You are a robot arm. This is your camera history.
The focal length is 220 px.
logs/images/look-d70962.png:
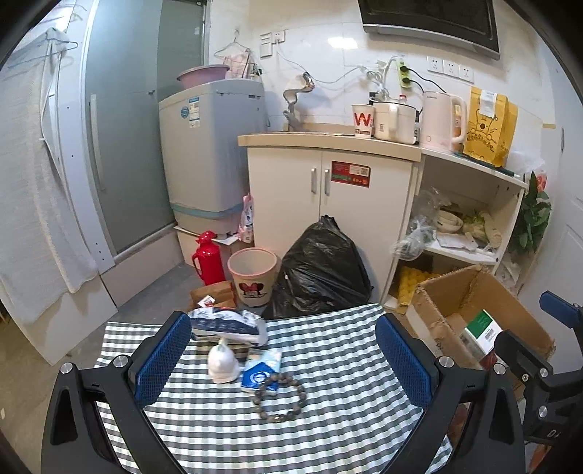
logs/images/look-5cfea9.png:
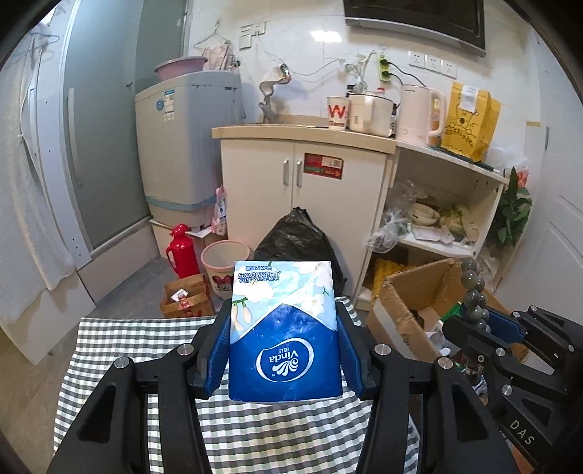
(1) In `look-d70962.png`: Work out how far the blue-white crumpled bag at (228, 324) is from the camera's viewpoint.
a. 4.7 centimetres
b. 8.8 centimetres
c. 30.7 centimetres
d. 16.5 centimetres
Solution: c
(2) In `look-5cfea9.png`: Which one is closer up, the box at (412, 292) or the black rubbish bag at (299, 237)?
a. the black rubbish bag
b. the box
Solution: b
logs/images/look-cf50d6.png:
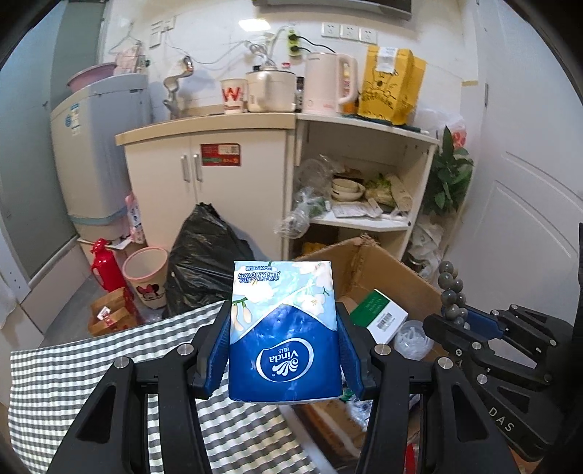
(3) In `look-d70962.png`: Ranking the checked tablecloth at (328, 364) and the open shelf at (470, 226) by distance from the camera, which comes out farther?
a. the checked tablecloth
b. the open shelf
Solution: b
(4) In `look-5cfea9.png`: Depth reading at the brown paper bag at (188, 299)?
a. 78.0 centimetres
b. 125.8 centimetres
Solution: a
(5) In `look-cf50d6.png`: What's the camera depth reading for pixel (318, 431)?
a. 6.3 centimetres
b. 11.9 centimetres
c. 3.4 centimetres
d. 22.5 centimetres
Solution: d
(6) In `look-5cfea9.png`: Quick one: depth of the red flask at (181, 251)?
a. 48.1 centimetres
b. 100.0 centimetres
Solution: b
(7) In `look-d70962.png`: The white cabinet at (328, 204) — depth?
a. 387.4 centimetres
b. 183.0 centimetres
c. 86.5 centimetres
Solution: c
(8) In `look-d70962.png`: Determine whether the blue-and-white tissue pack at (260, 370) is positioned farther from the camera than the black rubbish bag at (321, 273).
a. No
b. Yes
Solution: a
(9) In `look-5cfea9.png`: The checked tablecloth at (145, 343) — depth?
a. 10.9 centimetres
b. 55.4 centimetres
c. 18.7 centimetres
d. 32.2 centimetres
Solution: d
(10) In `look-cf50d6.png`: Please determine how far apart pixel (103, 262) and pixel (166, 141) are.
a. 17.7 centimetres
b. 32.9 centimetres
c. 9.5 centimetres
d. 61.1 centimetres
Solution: d
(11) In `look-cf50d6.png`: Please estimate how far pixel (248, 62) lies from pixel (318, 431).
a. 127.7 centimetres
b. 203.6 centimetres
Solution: a
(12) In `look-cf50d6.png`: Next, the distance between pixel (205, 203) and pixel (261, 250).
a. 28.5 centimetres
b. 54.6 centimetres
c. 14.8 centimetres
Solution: a
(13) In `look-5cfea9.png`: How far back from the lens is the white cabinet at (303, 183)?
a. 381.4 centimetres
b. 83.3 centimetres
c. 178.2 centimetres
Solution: b
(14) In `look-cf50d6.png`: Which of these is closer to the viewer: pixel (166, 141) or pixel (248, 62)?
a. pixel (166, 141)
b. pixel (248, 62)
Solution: a
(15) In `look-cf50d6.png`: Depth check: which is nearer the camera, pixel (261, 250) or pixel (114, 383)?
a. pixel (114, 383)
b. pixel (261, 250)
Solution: a
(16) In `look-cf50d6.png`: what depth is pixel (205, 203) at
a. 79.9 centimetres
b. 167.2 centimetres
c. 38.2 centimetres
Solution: a
